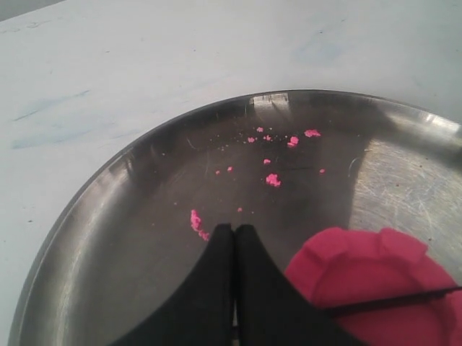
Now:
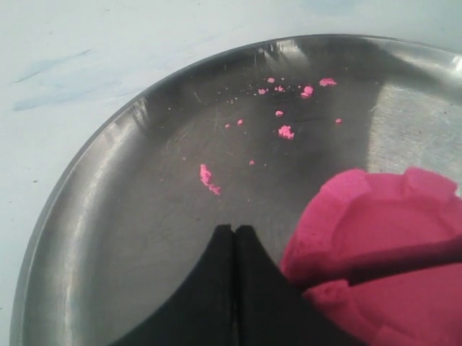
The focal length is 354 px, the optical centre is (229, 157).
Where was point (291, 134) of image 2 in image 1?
[278, 182]
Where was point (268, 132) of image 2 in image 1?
[256, 180]
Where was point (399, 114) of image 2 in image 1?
[378, 166]
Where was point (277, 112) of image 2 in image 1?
[265, 161]
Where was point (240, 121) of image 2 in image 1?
[229, 168]
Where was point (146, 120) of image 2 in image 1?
[140, 166]
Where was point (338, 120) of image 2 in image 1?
[322, 170]
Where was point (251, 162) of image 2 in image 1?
[239, 209]
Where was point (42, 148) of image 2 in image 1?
[37, 189]
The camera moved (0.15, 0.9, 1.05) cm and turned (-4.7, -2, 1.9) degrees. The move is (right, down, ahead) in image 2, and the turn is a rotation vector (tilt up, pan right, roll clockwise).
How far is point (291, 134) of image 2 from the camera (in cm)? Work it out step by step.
Match in image 1: (278, 182)
Lens distortion: small
Without the rotation = (278, 182) rotated by (4.7, 2, -1.9) degrees = (291, 151)
Parallax in y = 151 - 134 = 17 px
Pixels from centre = 151 - 157 = -6 px
Depth = (focal length * move down - pixels from centre * move ahead) / parallax = (354 * 0.9 - (-6) * 1.05) / 17 = (318.6 - (-6.3)) / 17 = 324.9 / 17 = 19.1 cm
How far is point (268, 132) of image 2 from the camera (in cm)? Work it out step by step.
Match in image 1: (256, 180)
Lens distortion: small
Without the rotation = (256, 180) rotated by (4.7, 2, -1.9) degrees = (269, 150)
Parallax in y = 150 - 132 = 18 px
Pixels from centre = 150 - 157 = -7 px
Depth = (focal length * move down - pixels from centre * move ahead) / parallax = (354 * 0.9 - (-7) * 1.05) / 18 = (318.6 - (-7.35)) / 18 = 325.95 / 18 = 18.1 cm
